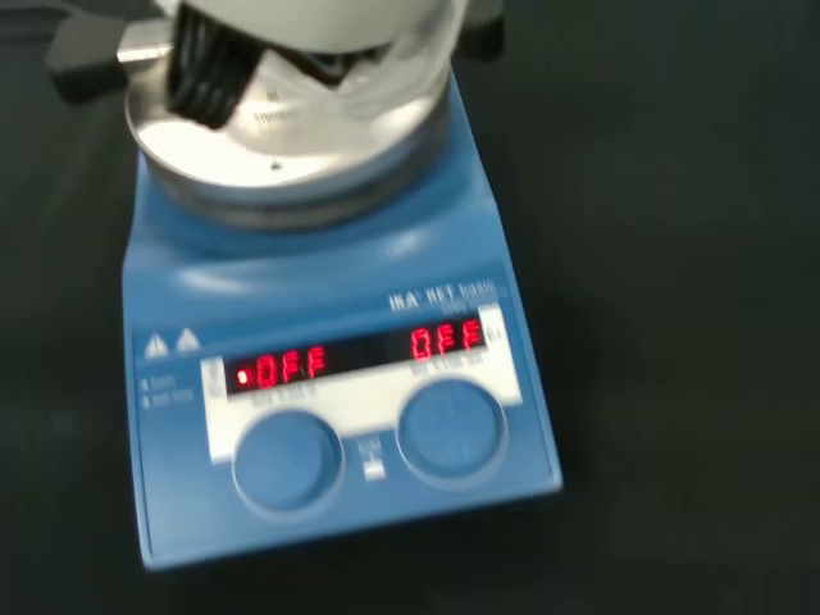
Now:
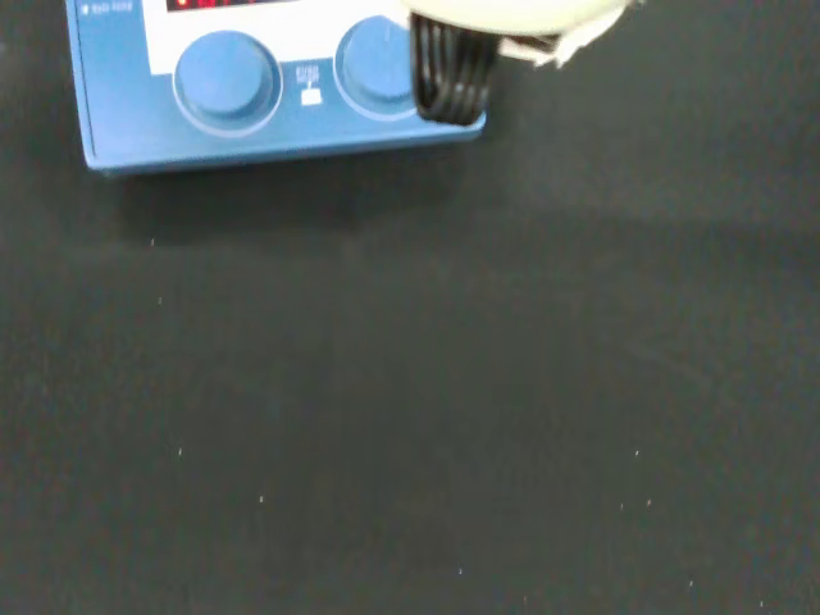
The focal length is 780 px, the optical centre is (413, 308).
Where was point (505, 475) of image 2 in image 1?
out of view
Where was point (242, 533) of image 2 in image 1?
out of view
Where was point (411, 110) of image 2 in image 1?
[481, 477]
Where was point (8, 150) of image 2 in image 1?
[69, 535]
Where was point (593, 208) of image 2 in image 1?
[698, 558]
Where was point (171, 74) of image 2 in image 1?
[231, 463]
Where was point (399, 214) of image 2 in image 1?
[477, 580]
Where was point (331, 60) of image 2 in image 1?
[393, 432]
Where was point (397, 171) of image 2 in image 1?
[472, 526]
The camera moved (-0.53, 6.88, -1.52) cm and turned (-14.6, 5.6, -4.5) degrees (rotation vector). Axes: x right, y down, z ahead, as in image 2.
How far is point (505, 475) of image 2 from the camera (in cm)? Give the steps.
Match in image 1: out of view, so can't triangulate
Depth by eye ≈ 31.3 cm
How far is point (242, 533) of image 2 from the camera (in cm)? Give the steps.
Match in image 1: out of view, so can't triangulate
Depth by eye ≈ 30.1 cm
